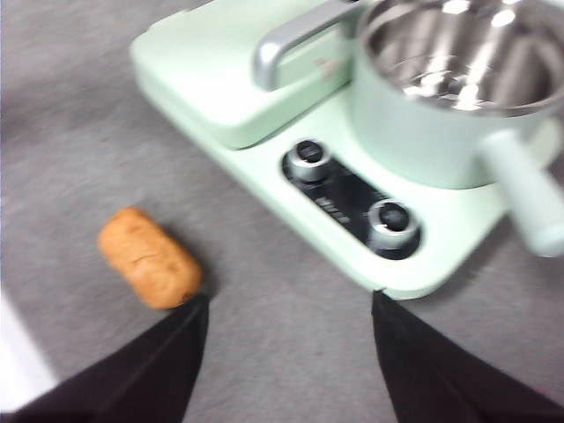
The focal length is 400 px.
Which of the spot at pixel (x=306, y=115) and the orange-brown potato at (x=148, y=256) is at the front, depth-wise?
Going with the orange-brown potato at (x=148, y=256).
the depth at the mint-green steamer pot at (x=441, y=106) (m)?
Close to 0.264 m.
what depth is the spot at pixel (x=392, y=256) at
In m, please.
About 0.286 m from the camera.
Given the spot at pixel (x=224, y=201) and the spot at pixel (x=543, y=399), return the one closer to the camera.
That would be the spot at pixel (x=543, y=399).
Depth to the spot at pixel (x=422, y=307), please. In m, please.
The camera is 0.324 m from the spot at pixel (x=422, y=307).
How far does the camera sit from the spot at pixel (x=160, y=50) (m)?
Maybe 0.374 m.
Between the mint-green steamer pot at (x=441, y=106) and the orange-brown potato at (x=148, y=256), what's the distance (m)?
The distance is about 0.232 m.
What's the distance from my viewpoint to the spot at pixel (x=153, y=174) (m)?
Estimated at 0.401 m.
